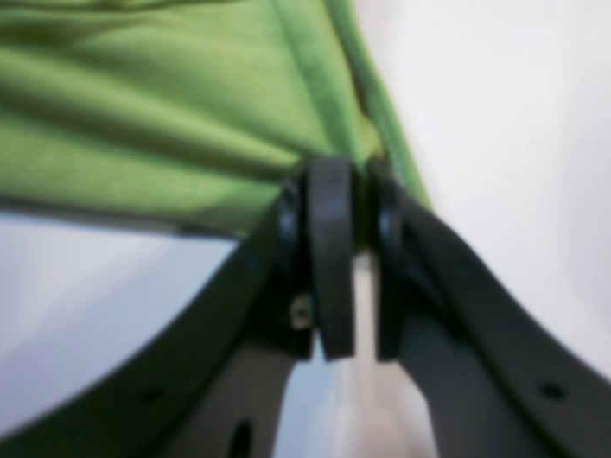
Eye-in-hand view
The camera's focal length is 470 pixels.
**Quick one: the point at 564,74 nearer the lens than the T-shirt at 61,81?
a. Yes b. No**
b.

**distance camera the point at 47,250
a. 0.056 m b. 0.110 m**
b.

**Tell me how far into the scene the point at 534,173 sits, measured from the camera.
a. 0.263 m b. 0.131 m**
b.

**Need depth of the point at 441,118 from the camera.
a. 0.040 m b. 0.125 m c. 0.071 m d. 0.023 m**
b.

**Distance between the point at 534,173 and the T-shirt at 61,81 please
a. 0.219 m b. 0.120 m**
b.

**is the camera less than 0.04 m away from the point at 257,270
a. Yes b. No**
b.

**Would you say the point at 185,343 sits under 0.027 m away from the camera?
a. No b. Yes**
a.

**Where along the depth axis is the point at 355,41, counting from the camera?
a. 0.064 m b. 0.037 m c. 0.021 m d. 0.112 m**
d.

